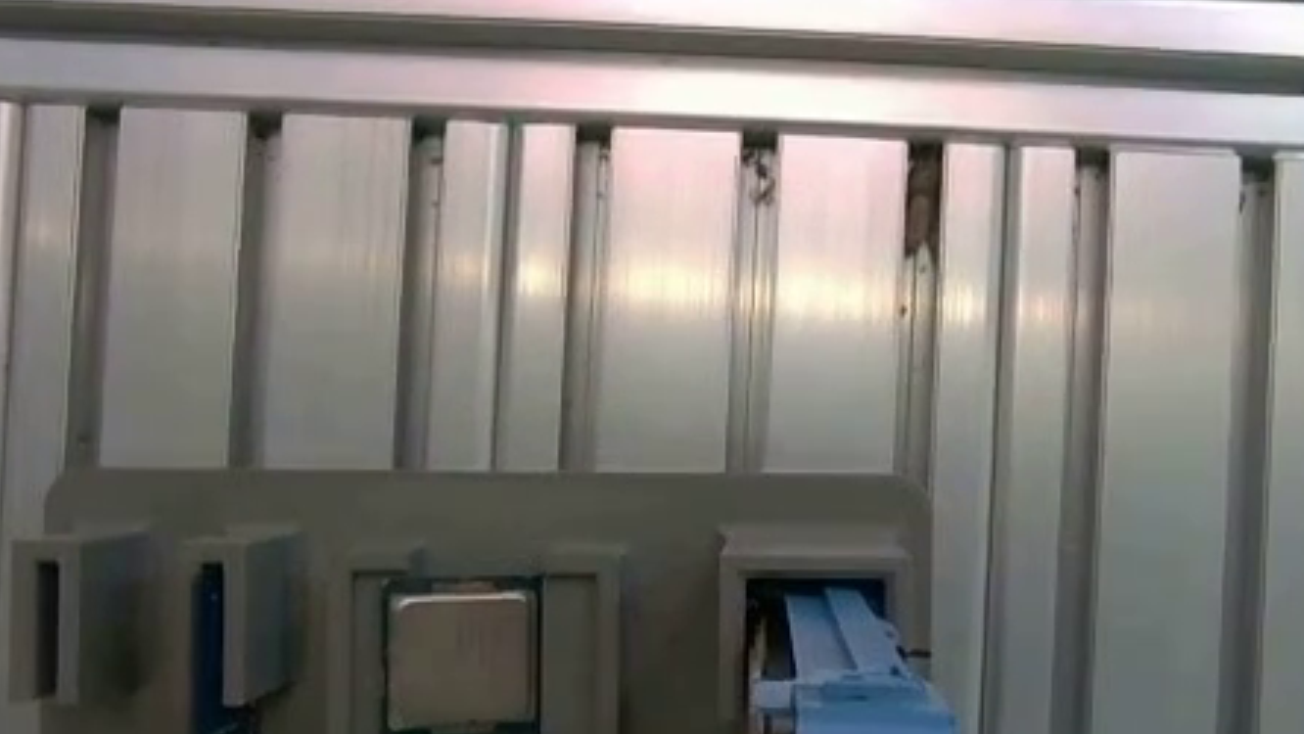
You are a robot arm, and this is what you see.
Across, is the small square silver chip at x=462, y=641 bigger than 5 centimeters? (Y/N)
N
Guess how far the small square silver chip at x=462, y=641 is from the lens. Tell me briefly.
Maybe 25.9 centimeters.
